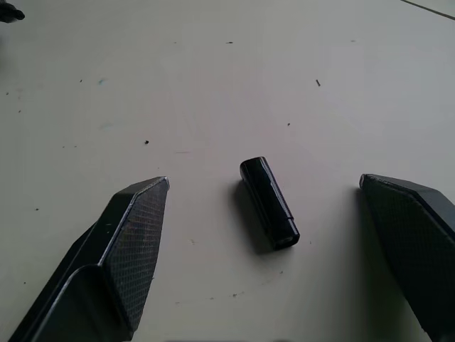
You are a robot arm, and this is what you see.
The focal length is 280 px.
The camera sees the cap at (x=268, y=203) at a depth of 10 cm.
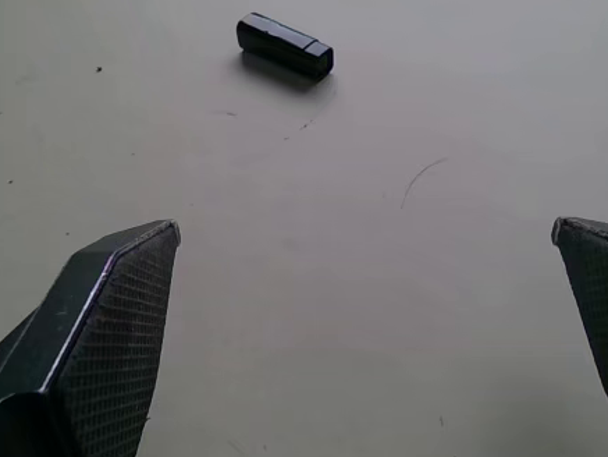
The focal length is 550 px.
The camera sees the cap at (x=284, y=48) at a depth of 17 cm.
